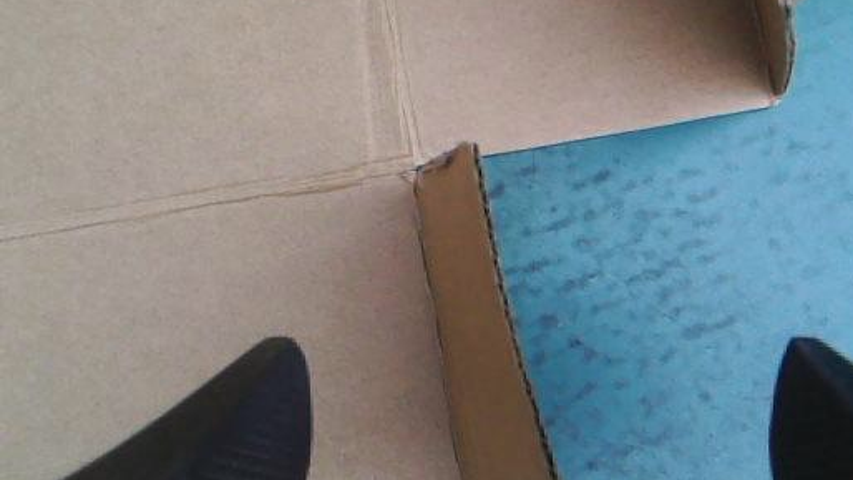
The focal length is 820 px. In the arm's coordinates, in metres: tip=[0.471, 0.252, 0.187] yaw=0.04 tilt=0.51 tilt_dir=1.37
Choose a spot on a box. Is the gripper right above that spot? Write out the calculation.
Box: pixel (234, 85)
Where the gripper would land: (484, 349)
Error right in the image ≈ -0.068 m
Error up in the image ≈ 0.069 m
Image right, in the arm's axes = (cos(yaw), sin(yaw)) = (cos(0.04), sin(0.04)) = (0.999, 0.040)
Image up, in the arm's axes = (-sin(yaw), cos(yaw)) = (-0.040, 0.999)
Move = error right × image right + error up × image up = -0.068 × (0.999, 0.040) + 0.069 × (-0.040, 0.999) = (-0.071, 0.066) m
Target = tip + move = (0.471, 0.252) + (-0.071, 0.066) = (0.400, 0.318) m
Distance to move = √((-0.071)² + 0.066²) = 0.097 m
Lined up (within 0.02 m)? 0.097 ≥ 0.02, so no
